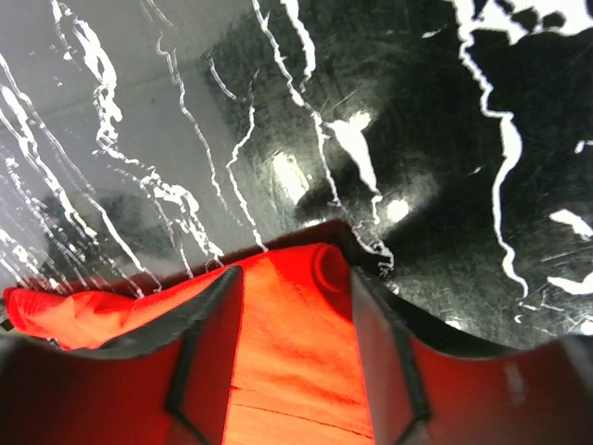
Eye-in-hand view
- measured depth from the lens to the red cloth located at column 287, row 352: 20 cm.
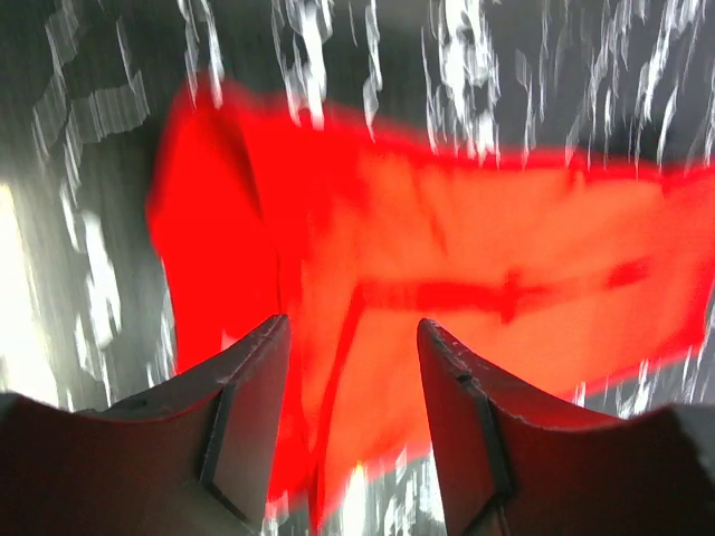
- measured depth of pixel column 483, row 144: 30 cm.
